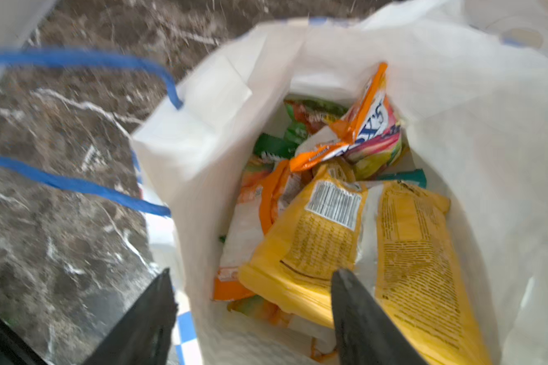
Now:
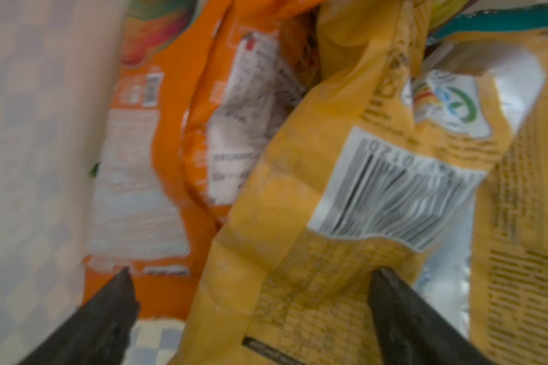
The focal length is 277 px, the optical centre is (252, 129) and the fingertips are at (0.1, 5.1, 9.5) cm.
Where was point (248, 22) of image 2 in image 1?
[291, 171]
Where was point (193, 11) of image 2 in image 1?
[272, 169]
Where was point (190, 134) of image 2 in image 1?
[272, 202]
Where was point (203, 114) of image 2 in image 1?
[276, 196]
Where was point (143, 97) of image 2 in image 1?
[254, 196]
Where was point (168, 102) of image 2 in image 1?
[265, 194]
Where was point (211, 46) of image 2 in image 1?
[279, 177]
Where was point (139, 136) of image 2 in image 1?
[253, 208]
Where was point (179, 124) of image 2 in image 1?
[269, 199]
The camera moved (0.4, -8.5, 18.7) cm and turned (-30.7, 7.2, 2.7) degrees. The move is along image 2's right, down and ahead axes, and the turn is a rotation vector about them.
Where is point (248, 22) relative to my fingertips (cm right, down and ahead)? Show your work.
Same point in image 1: (291, 171)
Lens distortion: small
Without the rotation = (291, 171) rotated by (30.7, -7.2, -2.7) degrees = (255, 16)
Disparity in x = 255 − 248 = 7 px, too small to triangulate
Depth ≈ 9.3 cm
Right of the camera ≈ -0.2 cm
Down from the camera ≈ -3.3 cm
From the fingertips = (right, down, depth) − fingertips = (-0.2, -3.3, 9.3) − (0.1, 5.1, 9.5) = (-0.3, -8.4, -0.2) cm
Between the fingers? no
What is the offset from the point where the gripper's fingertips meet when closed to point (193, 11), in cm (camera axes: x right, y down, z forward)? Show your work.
Same point in image 1: (272, 169)
Lens distortion: small
Without the rotation = (272, 169) rotated by (30.7, -7.2, -2.7) degrees = (235, 14)
Disparity in x = 235 − 193 = 42 px
Pixels from centre = 235 − 252 = -17 px
Depth = (focal length × move right − pixels from centre × move ahead) ÷ disparity = (277 × 0.4 − (-17) × 18.7) ÷ 42 = (110.8 − (-317.9)) ÷ 42 = 428.7 ÷ 42 = 10.2 cm
Right of the camera ≈ -2.2 cm
Down from the camera ≈ -4.0 cm
From the fingertips = (right, down, depth) − fingertips = (-2.2, -4.0, 10.2) − (0.1, 5.1, 9.5) = (-2.3, -9.1, 0.7) cm
Between the fingers? no
